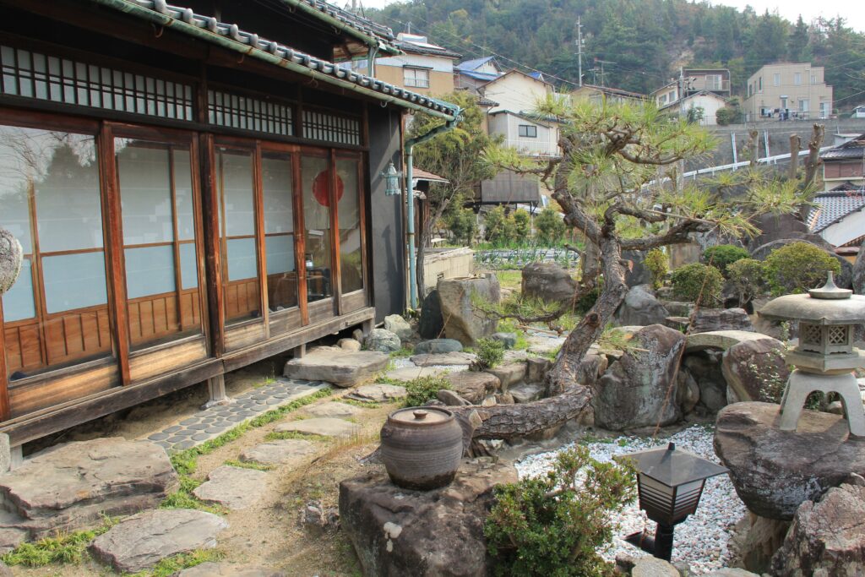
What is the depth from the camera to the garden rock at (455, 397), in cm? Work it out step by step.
Edge pixels: (437, 398), (470, 402)
True size parallel to the image plane: about 32.8 cm
Size in pixels = sqrt((470 - 437)^2 + (402 - 398)^2) = 33 px
Focal length: about 640 px
Depth = focal length * true size / size in pixels = 640 * 32.8 / 33 = 636.1 cm
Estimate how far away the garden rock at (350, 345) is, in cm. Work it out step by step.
Edge pixels: (337, 343), (361, 346)
True size parallel to the image plane: about 35.4 cm
Size in pixels = sqrt((361 - 337)^2 + (346 - 343)^2) = 24 px
Depth = focal length * true size / size in pixels = 640 * 35.4 / 24 = 944.0 cm
